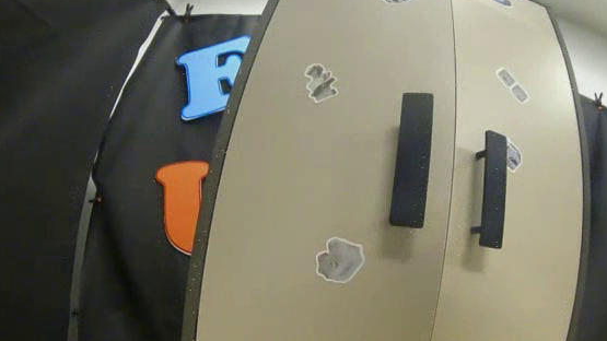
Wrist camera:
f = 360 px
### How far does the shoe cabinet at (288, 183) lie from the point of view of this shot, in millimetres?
356

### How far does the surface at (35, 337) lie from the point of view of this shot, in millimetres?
593

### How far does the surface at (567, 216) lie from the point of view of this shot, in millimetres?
365

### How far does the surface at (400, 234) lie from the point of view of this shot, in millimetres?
300

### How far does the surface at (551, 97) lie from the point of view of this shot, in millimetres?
418

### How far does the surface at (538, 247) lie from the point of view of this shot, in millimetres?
344

